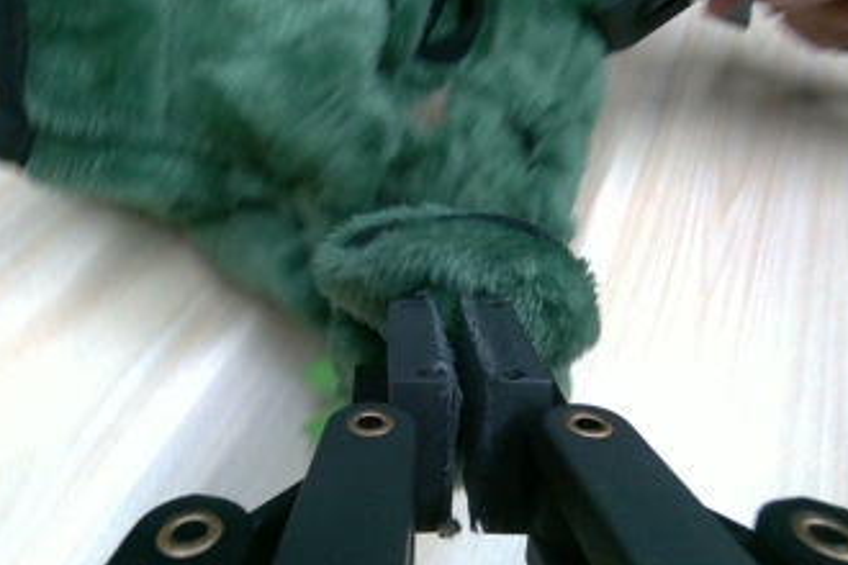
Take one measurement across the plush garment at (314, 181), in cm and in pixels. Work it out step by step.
Actual span ≈ 16.1 cm
Edges: (42, 181), (576, 181)
Span in pixels = 576 - 42 = 534 px
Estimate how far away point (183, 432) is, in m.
0.159
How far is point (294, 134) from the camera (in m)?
0.154
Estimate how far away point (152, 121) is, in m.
0.156
